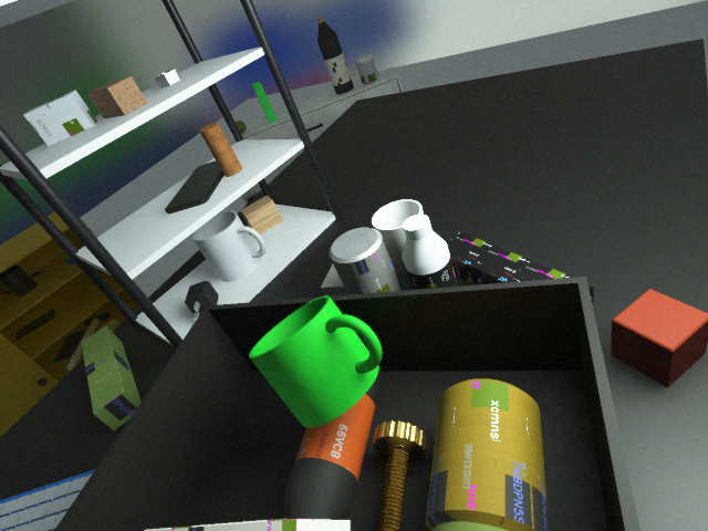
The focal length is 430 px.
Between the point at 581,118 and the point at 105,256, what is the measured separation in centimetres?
81.4

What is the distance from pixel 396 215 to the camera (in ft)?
1.884

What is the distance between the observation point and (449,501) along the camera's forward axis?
294 millimetres

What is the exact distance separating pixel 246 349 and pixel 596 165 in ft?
1.934

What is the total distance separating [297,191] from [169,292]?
1.151 feet

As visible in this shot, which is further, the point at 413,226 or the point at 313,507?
the point at 413,226

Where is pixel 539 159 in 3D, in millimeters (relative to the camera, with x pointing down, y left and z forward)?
(-181, -317, 741)

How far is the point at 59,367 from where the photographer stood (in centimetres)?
171.8

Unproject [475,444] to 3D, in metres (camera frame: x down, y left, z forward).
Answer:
(0.130, -0.088, 0.314)

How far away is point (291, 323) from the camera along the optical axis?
1.400ft

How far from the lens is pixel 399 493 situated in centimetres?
36.1

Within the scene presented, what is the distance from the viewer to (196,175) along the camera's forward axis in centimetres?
74.9

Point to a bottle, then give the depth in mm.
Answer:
(426,256), 476 mm

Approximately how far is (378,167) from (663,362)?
66.7 cm

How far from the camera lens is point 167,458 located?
0.434 metres

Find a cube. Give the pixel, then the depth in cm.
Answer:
(659,336), 36.6 cm

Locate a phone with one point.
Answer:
(197, 188)

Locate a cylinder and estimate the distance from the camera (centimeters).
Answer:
[220, 148], 68.2 centimeters

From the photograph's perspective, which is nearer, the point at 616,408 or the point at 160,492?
the point at 616,408

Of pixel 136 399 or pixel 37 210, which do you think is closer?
pixel 136 399

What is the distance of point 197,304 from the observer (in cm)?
67.4
